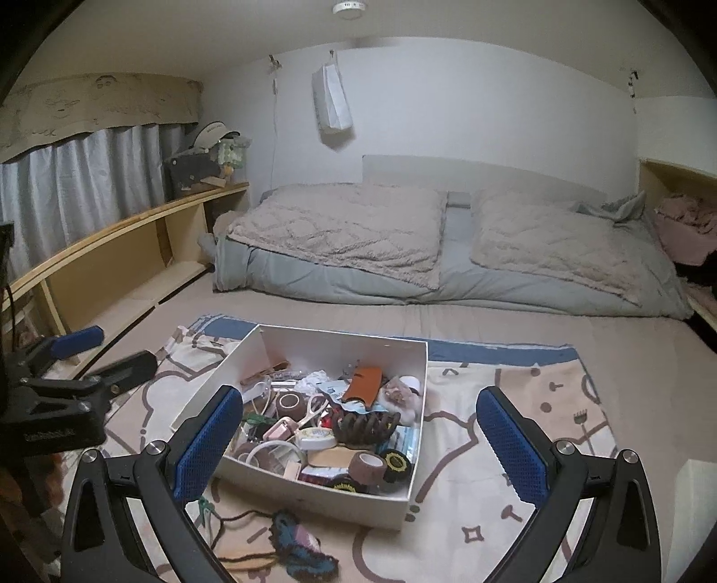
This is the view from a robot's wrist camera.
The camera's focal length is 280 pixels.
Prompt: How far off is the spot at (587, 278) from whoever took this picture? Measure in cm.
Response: ~64.6 centimeters

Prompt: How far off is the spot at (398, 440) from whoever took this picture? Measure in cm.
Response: ~34.6 centimeters

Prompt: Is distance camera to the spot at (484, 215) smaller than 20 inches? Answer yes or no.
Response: no

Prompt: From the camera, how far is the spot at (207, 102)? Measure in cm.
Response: ~93.8 centimeters

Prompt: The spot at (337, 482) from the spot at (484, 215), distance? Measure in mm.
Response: ~873 millimeters

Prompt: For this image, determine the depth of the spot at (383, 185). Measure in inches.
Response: ~38.1 inches

